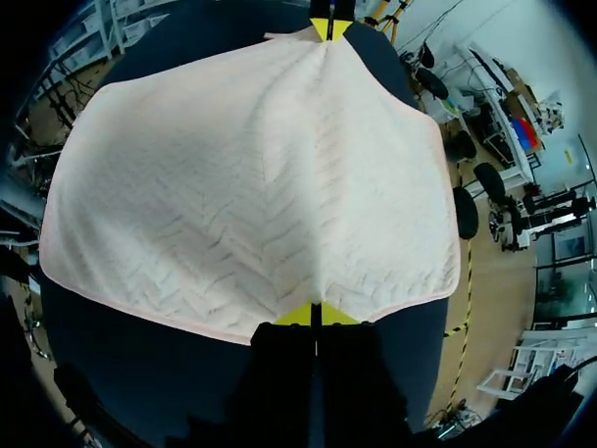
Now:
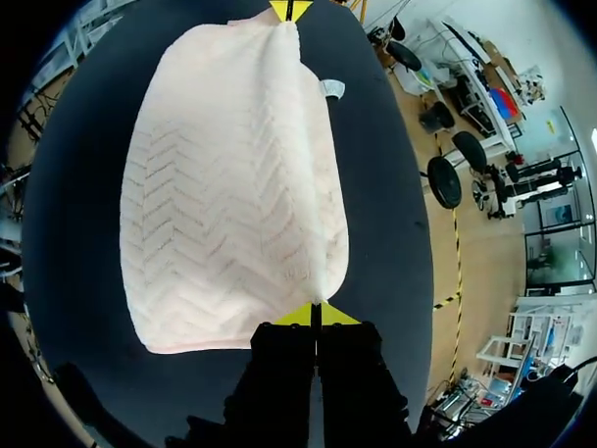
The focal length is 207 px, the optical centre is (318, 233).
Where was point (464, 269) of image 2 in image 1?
[473, 300]
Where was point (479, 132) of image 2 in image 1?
[500, 163]
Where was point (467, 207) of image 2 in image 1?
[482, 238]
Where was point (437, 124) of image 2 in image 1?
[460, 154]
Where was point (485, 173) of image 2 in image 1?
[503, 204]
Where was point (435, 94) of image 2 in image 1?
[459, 123]
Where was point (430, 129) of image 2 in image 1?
[453, 159]
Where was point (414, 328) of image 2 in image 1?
[426, 346]
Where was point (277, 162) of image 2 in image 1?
[332, 186]
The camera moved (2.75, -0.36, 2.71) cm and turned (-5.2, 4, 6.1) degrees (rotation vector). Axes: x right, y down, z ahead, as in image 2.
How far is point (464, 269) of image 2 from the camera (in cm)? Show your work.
Match in image 1: (473, 300)
Lens distortion: too large to triangulate
Depth by eye: about 149.0 cm
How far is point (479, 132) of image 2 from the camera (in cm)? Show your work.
Match in image 1: (500, 163)
Lens distortion: too large to triangulate
Depth by eye: about 206.9 cm
